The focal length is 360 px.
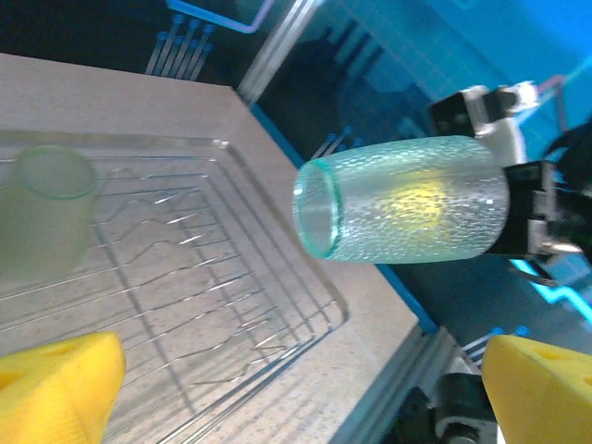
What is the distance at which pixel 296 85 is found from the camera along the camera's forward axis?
86.7 cm

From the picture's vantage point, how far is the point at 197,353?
41.1cm

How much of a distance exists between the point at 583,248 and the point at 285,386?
0.350 metres

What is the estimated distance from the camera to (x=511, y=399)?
81mm

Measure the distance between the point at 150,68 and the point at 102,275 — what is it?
1.572 ft

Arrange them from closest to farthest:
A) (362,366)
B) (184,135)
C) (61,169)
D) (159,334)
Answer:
(61,169), (159,334), (362,366), (184,135)

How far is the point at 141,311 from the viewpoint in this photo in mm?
404

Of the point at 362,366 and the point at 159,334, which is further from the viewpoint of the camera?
the point at 362,366

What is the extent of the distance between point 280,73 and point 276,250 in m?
0.499

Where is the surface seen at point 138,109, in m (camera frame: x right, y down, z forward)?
(-0.276, -0.196, 0.627)

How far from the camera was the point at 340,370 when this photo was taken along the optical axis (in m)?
0.523

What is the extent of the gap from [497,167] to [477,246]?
0.043m

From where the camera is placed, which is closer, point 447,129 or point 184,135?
point 447,129

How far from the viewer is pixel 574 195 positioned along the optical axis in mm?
277

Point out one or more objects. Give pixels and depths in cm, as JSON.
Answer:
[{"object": "rack", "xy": [334, 308], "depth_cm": 59.8}, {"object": "teal cup", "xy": [407, 199], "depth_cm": 17.3}]

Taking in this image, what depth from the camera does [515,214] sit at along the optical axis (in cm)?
24.1

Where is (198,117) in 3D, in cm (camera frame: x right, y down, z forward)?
(-19.7, -21.1, 72.7)

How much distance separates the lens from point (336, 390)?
0.493 meters
